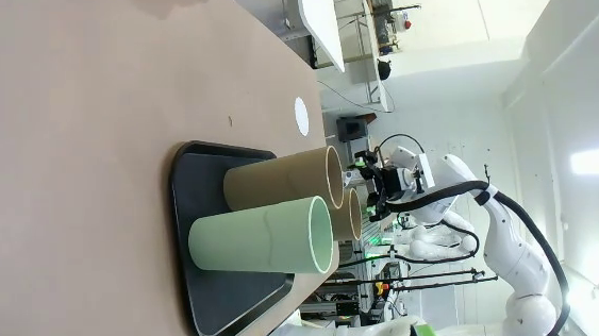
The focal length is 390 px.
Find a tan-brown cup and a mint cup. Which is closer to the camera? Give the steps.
Tan-brown cup: at (303, 174), depth ≈ 48.2 cm
Mint cup: at (284, 237), depth ≈ 38.5 cm
Compare the depths: 38.5 < 48.2
Closer to the camera: mint cup
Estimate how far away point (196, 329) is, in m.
0.419
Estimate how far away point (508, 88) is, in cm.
441.9
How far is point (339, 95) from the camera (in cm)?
446.0
